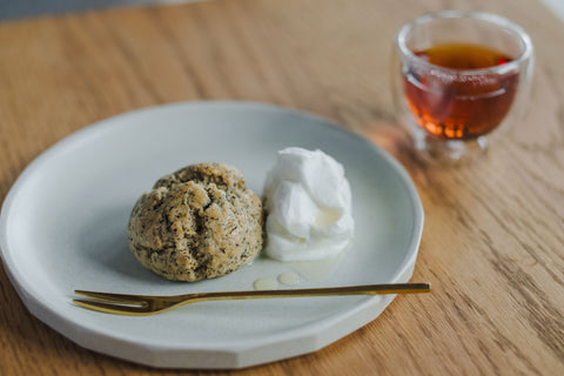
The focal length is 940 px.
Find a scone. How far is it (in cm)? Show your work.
Location: (196, 223)
Edge pixels: (129, 242), (261, 206)
Size in pixels = sqrt((261 - 129)^2 + (242 - 206)^2) = 137 px
True size ≈ 5.7 cm
Depth = focal length * true size / size in pixels = 940 * 5.7 / 137 = 39.1 cm
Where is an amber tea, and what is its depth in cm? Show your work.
Location: (460, 91)
Edge pixels: (407, 98), (517, 84)
Size in pixels = sqrt((517 - 407)^2 + (98 - 84)^2) = 111 px
True size ≈ 5.4 cm
Depth = focal length * true size / size in pixels = 940 * 5.4 / 111 = 45.7 cm
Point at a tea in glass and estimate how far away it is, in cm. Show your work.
Location: (460, 80)
Edge pixels: (427, 156), (488, 14)
Size in pixels = sqrt((488 - 427)^2 + (156 - 14)^2) = 155 px
True size ≈ 7.7 cm
Depth = focal length * true size / size in pixels = 940 * 7.7 / 155 = 46.7 cm
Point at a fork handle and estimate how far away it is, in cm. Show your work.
Location: (314, 291)
Edge pixels: (175, 296), (429, 287)
Size in pixels = sqrt((429 - 175)^2 + (296 - 287)^2) = 254 px
True size ≈ 10.1 cm
Depth = focal length * true size / size in pixels = 940 * 10.1 / 254 = 37.4 cm
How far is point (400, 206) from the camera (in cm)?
42.9
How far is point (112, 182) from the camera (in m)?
0.456
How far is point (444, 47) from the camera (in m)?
0.485
